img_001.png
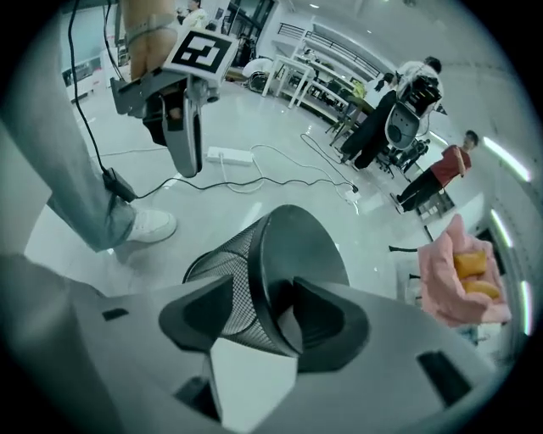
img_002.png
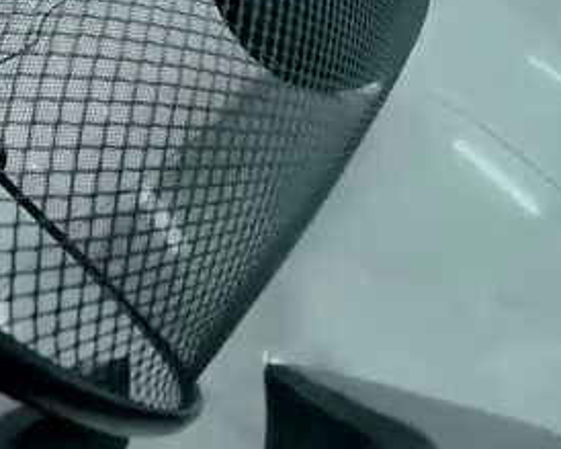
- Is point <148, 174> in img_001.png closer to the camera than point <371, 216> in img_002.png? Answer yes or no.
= no
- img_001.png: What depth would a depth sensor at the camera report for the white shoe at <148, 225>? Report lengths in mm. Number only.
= 298
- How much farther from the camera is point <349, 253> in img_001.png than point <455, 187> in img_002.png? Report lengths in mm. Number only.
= 340
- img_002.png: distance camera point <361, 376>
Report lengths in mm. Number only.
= 189
